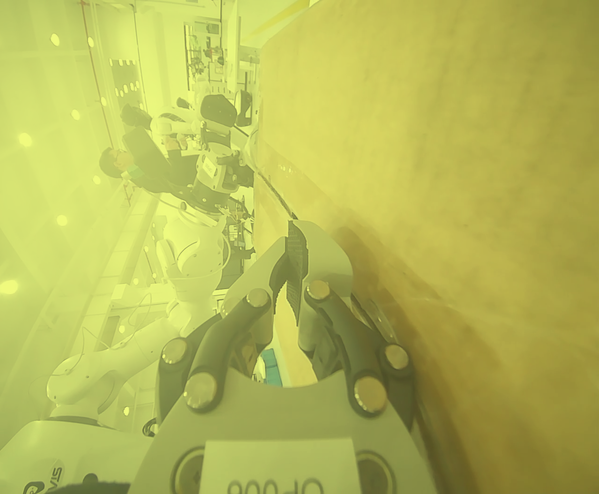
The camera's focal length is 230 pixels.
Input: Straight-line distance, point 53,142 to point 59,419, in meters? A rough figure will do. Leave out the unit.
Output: 7.0
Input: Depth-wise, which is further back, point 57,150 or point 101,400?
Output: point 57,150
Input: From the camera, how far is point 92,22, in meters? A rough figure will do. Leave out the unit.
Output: 5.1
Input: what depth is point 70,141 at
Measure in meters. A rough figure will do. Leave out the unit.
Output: 5.1
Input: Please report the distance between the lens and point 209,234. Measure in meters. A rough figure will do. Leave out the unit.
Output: 0.4
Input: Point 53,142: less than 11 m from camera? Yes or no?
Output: yes
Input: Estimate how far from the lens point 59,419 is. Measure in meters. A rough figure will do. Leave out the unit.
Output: 0.4
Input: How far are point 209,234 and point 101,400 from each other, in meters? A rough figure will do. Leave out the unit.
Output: 0.5
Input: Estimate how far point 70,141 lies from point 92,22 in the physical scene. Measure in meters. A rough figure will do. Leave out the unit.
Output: 3.2
